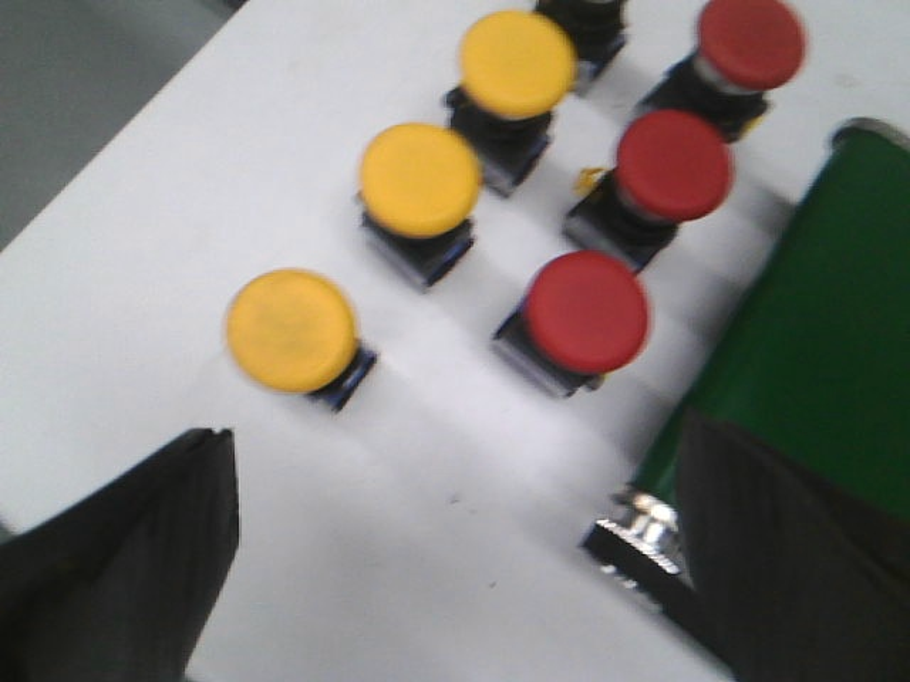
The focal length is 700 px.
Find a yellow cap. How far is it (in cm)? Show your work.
Pixel: (292, 327)
Opposite edges: (247, 285), (338, 376)
Span in the image = sqrt((338 - 247)^2 + (376 - 285)^2) = 129 px
True span ≈ 3.8 cm
Distance from the camera = focal length * true span / span in the image = 700 * 3.8 / 129 = 20.6 cm
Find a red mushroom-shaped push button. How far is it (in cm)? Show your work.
Pixel: (674, 169)
Opposite edges: (624, 134), (722, 196)
Span in the image = sqrt((722 - 624)^2 + (196 - 134)^2) = 116 px
True span ≈ 3.7 cm
Distance from the camera = focal length * true span / span in the image = 700 * 3.7 / 116 = 22.3 cm
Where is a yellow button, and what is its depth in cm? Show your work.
Pixel: (418, 166)
Opposite edges: (361, 181), (481, 181)
Span in the image = 481 - 361 = 120 px
True span ≈ 3.7 cm
Distance from the camera = focal length * true span / span in the image = 700 * 3.7 / 120 = 21.6 cm
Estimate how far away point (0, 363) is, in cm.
26.6
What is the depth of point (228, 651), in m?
0.250
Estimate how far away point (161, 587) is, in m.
0.085
